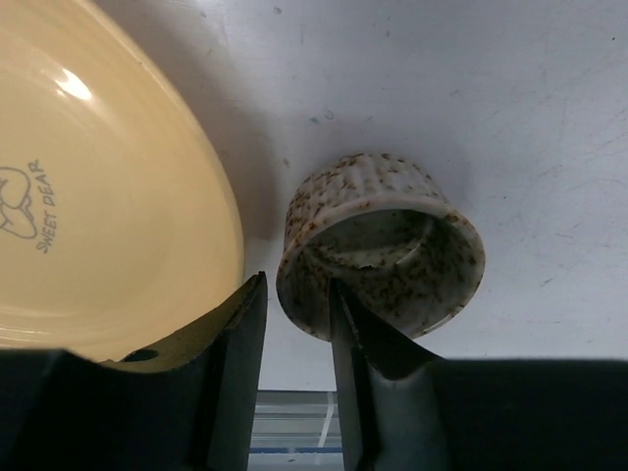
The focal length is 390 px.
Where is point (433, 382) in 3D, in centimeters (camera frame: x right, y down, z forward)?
(1.1, 1.4, 3.6)

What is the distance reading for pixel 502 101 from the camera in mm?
135

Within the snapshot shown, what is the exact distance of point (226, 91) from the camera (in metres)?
0.128

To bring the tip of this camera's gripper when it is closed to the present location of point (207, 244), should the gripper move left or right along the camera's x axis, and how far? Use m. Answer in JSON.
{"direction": "left", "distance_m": 0.034}

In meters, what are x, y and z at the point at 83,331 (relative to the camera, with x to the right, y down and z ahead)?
(-0.111, 0.045, 0.185)

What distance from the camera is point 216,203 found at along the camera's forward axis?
129 mm

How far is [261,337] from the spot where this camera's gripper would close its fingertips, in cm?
2.5

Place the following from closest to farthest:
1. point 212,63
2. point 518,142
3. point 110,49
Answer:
1. point 110,49
2. point 212,63
3. point 518,142

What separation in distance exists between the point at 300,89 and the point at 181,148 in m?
0.044

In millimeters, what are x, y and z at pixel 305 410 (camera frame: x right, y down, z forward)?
(-5, 119, 263)

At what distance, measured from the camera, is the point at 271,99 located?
0.130 meters

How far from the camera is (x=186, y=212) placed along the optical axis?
142mm

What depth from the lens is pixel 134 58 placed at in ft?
0.319

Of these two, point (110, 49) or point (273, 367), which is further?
point (273, 367)

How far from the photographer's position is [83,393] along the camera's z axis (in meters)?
0.041

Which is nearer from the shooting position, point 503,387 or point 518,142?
point 503,387

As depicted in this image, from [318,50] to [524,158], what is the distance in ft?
0.297

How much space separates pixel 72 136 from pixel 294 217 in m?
0.080

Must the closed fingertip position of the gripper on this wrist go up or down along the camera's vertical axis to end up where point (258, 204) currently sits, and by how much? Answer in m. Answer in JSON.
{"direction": "up", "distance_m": 0.031}

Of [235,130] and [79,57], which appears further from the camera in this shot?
[235,130]

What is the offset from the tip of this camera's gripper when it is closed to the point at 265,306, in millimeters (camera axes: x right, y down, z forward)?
(-13, 10, 8)

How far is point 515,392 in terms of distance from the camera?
1.22 inches

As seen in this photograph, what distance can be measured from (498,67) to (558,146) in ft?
0.145

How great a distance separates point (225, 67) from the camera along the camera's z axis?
0.404 feet

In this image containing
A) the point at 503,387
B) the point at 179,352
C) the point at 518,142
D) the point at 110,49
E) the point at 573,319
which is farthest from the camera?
the point at 573,319

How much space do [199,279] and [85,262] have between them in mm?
51

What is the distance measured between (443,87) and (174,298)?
0.139 metres
